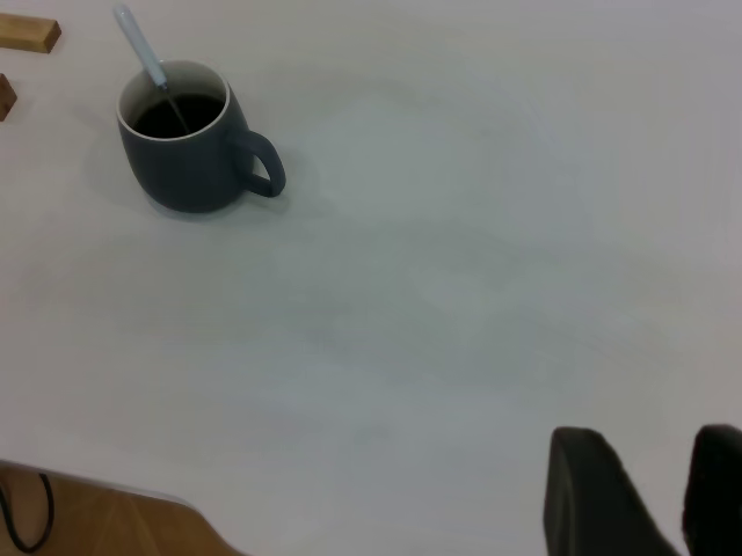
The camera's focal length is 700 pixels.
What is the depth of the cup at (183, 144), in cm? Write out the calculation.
Real size ≈ 9.2 cm
Endpoints: (131, 166), (244, 119)
Size in pixels = √((244 - 131)² + (166 - 119)²) = 122 px
Distance = focal length × real size / size in pixels = 700 × 9.2 / 122 = 52.8 cm
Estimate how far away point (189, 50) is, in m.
0.663
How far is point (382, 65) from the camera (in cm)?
65.9
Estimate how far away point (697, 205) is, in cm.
58.5
